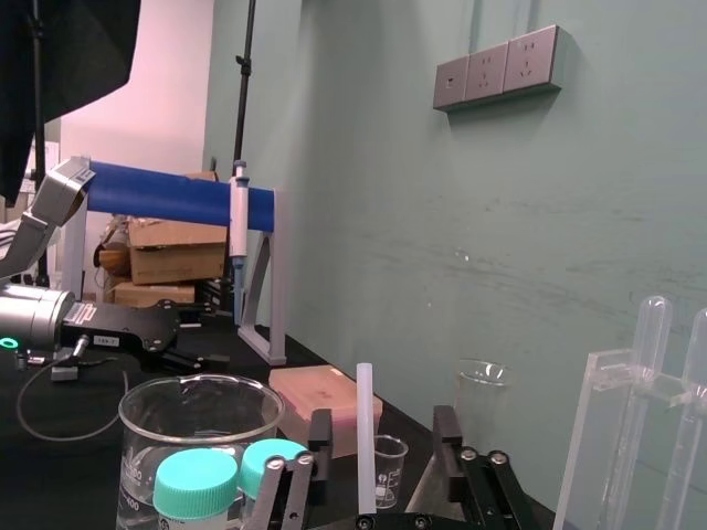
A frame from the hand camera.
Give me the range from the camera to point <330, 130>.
Somewhere near 132.4 cm.
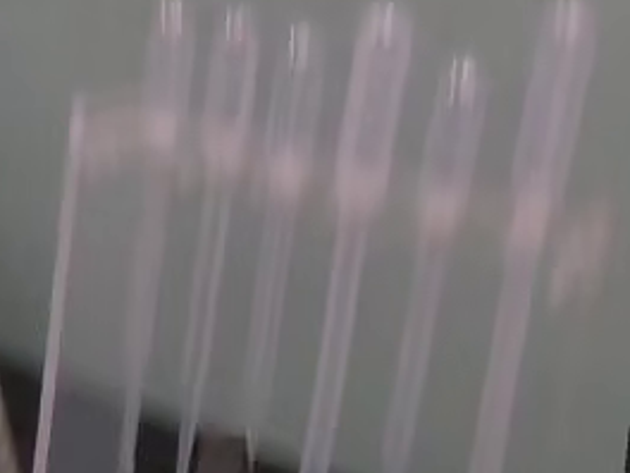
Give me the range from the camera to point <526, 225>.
Somewhere near 25.6 cm.
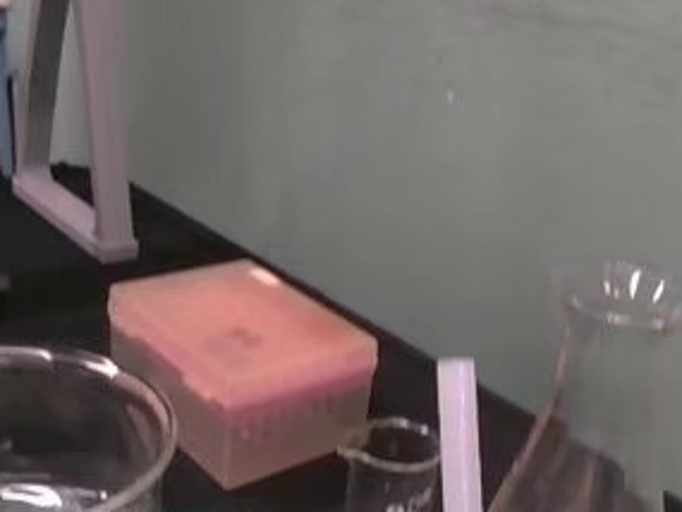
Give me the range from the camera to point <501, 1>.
Somewhere near 83.1 cm.
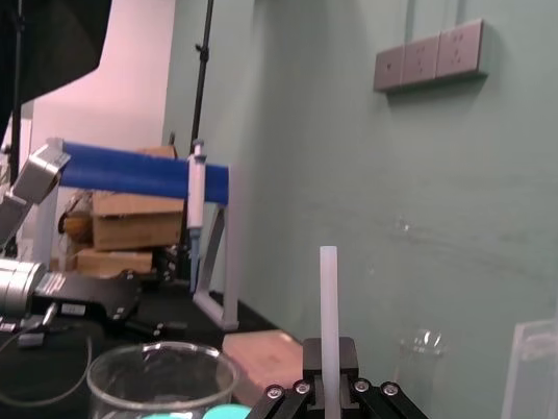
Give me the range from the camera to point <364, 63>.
Somewhere near 100.3 cm.
